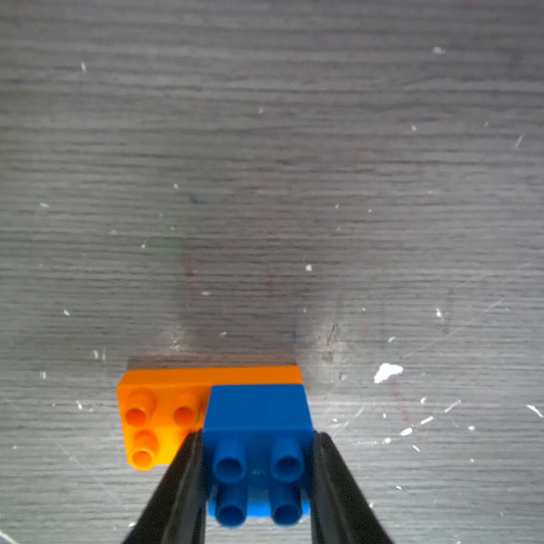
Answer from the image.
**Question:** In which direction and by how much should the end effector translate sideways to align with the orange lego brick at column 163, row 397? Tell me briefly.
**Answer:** Probably 1.4 in left.

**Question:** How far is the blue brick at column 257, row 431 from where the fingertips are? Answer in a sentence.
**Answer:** It's 0.5 in.

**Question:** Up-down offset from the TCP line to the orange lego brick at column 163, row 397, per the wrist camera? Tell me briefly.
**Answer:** Approximately 0.3 in up.

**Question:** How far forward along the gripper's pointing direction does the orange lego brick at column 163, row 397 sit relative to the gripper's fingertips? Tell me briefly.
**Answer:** Approx. 0.5 in.

